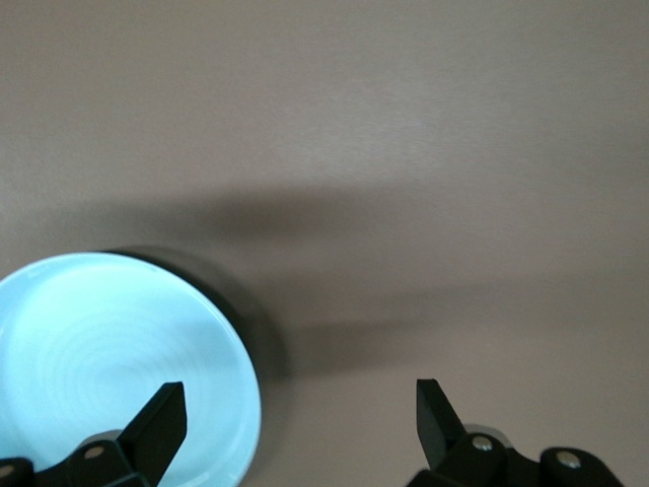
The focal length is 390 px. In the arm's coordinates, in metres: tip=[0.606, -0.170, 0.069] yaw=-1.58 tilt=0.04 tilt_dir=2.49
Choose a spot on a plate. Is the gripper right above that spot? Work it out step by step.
Plate: pixel (99, 327)
Spot straight below the gripper: (311, 323)
Offset right in the image ≈ -0.131 m
Offset up in the image ≈ -0.002 m
Image right, in the arm's axes = (cos(yaw), sin(yaw)) = (cos(-1.58), sin(-1.58)) = (-0.009, -1.000)
Image up, in the arm's axes = (-sin(yaw), cos(yaw)) = (1.000, -0.009)
Move = offset right · image right + offset up · image up = -0.131 · (-0.009, -1.000) + (-0.002) · (1.000, -0.009) = (-0.001, 0.131) m
New position = tip + move = (0.606, -0.170) + (-0.001, 0.131) = (0.605, -0.039) m
Distance to move = √((-0.001)² + 0.131²) = 0.131 m
Lined up (within 0.02 m)? 0.131 ≥ 0.02, so no
